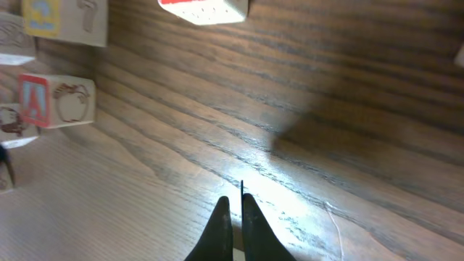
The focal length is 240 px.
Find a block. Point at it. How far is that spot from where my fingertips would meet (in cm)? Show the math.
Where the fingertips would meet: at (229, 215), depth ≈ 9.5 cm
Block: at (56, 96), depth ≈ 13.9 cm
Ahead = object depth − fingertip depth = 13.9 − 9.5 = 4.4 cm
Right of the fingertips ≈ -10.3 cm
Down from the fingertips ≈ -5.4 cm
Distance = √(ahead² + right² + down²) = √(4.4² + (-10.3)² + (-5.4)²) = 12.4 cm
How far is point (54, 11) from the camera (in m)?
0.123
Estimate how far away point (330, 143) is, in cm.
10.9
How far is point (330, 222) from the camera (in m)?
0.114
